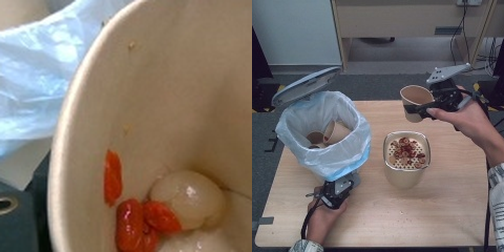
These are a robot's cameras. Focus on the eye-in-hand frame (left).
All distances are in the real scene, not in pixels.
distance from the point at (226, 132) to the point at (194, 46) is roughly 5.0 centimeters
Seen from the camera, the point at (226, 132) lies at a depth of 15.0 centimeters.
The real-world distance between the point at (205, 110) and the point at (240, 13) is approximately 5.1 centimeters.
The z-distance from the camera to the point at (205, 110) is 14.2 centimeters.
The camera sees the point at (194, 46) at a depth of 11.3 centimeters.
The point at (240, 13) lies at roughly 9.7 centimeters from the camera.
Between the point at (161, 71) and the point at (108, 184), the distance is 3.8 centimeters.
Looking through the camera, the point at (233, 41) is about 10.8 centimeters away.
